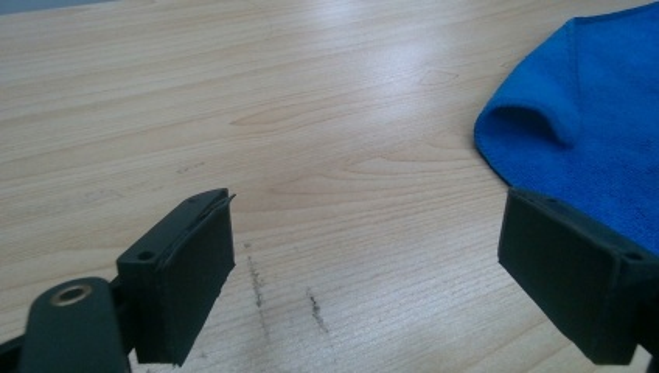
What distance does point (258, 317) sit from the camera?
13.3 cm

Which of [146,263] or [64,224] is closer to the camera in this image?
[146,263]

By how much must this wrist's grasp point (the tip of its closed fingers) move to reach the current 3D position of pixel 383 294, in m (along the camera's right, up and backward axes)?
(0.012, -0.038, -0.027)

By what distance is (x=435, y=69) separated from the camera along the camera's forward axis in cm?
23.8

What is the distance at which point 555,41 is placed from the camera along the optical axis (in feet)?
0.772

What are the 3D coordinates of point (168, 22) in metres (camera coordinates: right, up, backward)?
(-0.127, 0.129, -0.264)

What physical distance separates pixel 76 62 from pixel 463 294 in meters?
0.278

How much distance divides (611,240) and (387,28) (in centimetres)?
24.5

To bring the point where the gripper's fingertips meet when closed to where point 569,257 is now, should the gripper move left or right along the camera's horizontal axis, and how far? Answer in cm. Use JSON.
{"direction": "right", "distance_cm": 4.2}

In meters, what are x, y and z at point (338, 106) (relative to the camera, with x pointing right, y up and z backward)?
(0.005, 0.050, -0.210)

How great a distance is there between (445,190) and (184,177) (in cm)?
13.5

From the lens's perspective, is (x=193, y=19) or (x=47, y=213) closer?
(x=47, y=213)

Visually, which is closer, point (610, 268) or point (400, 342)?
point (610, 268)

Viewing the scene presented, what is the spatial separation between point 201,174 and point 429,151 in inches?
4.91

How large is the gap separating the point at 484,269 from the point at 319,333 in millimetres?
77

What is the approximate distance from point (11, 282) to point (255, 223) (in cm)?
10.1

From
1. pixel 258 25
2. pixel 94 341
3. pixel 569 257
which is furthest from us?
pixel 258 25

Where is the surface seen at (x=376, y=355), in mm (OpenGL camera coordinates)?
(18, -64, -127)

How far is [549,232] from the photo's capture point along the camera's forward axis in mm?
78

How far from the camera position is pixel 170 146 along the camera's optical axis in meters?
0.186

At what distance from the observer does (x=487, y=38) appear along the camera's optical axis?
26.6 centimetres

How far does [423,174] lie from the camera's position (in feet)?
0.590

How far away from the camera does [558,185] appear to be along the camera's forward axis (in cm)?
17.6

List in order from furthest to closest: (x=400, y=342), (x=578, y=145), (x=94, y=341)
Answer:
(x=578, y=145) > (x=400, y=342) > (x=94, y=341)

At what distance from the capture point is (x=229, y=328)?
0.428ft

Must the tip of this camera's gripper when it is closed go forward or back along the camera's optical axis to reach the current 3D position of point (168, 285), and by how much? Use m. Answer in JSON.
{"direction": "back", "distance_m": 0.050}

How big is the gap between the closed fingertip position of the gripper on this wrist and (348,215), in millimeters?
50
